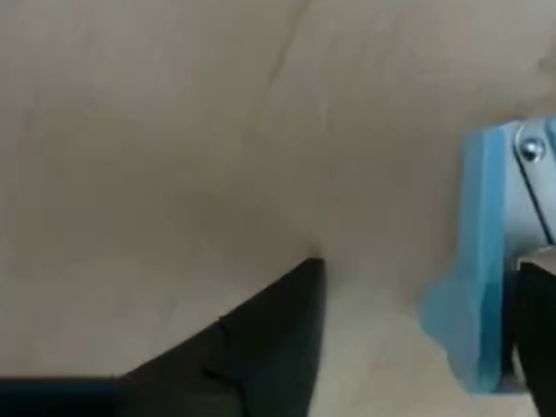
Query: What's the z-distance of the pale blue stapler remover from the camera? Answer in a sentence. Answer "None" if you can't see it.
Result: The camera is 89 mm from the pale blue stapler remover.
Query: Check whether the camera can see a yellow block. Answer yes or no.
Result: No
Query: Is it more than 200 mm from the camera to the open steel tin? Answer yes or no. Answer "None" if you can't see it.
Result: None
